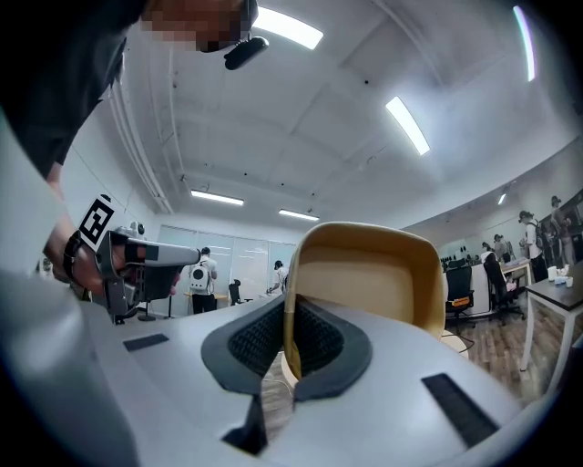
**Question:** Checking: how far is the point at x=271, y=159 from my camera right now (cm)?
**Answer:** The camera is 307.7 centimeters from the point at x=271, y=159.

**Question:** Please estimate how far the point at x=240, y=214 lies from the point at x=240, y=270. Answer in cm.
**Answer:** Just about 175.8 centimeters.

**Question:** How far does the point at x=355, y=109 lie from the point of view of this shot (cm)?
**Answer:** Close to 185.4 centimeters.

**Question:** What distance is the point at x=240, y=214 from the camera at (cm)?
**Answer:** The depth is 431.1 centimeters.

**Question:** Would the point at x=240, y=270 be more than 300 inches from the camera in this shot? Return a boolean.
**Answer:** False

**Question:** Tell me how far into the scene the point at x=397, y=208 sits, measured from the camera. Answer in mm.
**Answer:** Looks like 2993 millimeters.

